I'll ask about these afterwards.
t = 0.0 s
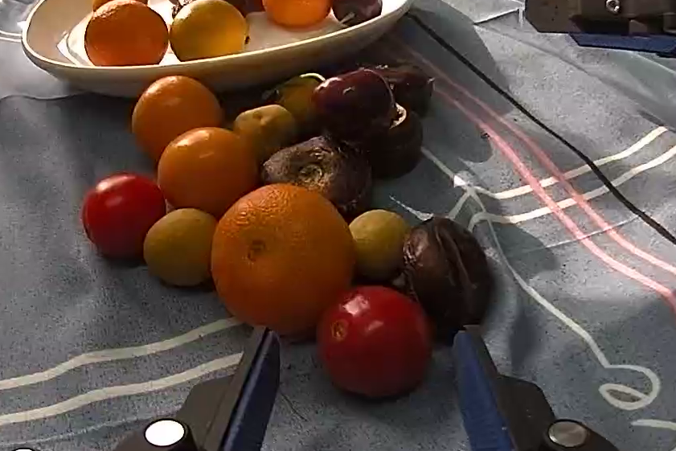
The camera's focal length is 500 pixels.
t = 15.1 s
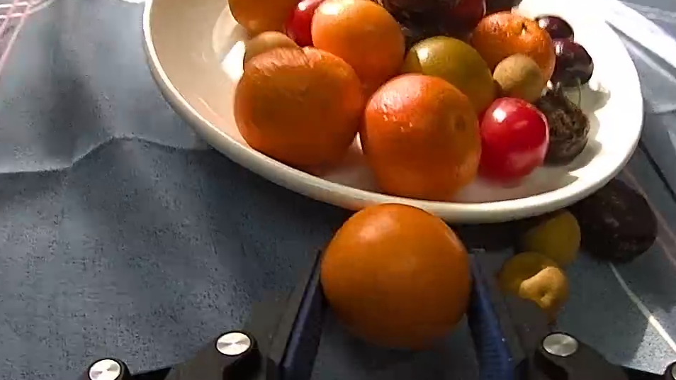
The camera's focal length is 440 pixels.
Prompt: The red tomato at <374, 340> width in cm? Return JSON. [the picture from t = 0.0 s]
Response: {"answer_cm": 2.9}

